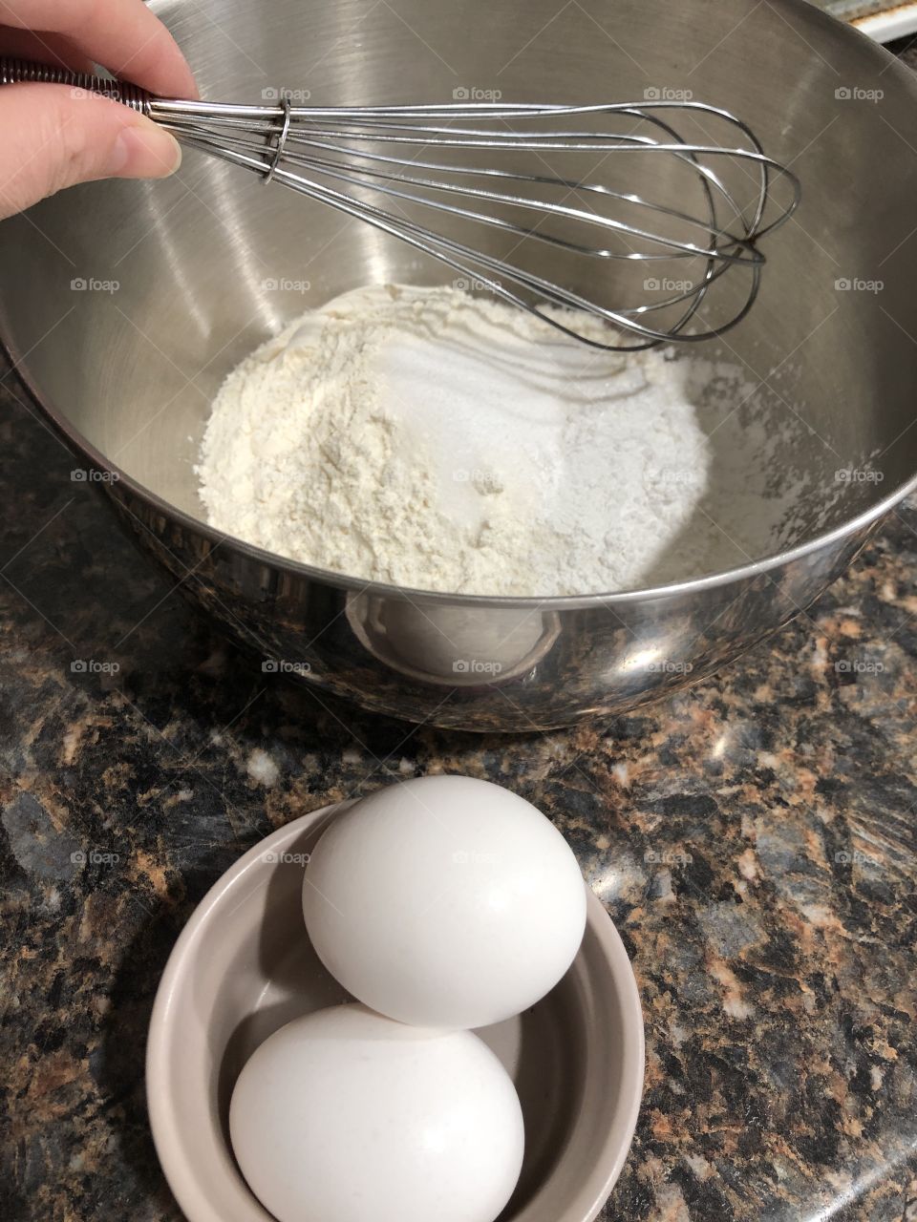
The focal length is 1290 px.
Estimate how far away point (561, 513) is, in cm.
31.6
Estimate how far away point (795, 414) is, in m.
0.340
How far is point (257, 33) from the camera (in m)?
0.327
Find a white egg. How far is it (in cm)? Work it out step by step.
Pixel: (444, 901)
Edge pixels: (305, 881), (584, 920)
Size in pixels = sqrt((584 - 305)**2 + (920 - 881)**2) = 282 px
True size ~ 5.1 cm
Depth = focal length * true size / size in pixels = 1290 * 5.1 / 282 = 23.3 cm
